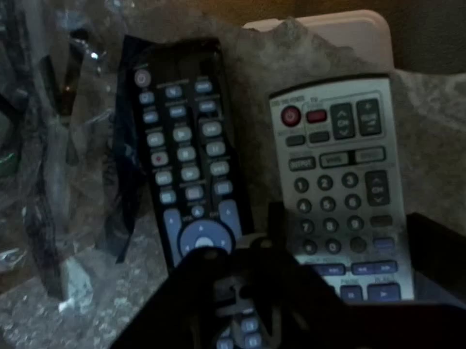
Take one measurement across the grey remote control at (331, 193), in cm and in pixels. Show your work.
Actual size: about 5.0 cm
Edge pixels: (283, 199), (400, 185)
Size in pixels = sqrt((400 - 283)^2 + (199 - 185)^2) = 118 px
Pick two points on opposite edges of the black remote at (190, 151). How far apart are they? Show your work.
Actual size: about 4.6 cm
Edge pixels: (140, 161), (233, 144)
Size in pixels = sqrt((233 - 140)^2 + (161 - 144)^2) = 95 px
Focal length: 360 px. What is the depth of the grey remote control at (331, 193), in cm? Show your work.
Depth = focal length * actual size / size in pixels = 360 * 5.0 / 118 = 15.3 cm
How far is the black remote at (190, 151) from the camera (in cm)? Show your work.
Depth = focal length * actual size / size in pixels = 360 * 4.6 / 95 = 17.4 cm
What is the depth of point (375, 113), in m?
0.14
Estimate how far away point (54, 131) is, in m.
0.17
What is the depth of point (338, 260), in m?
0.15
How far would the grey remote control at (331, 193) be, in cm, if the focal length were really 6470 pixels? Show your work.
Depth = focal length * actual size / size in pixels = 6470 * 5.0 / 118 = 274.2 cm
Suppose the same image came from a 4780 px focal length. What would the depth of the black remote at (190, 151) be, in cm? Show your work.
Depth = focal length * actual size / size in pixels = 4780 * 4.6 / 95 = 231.5 cm
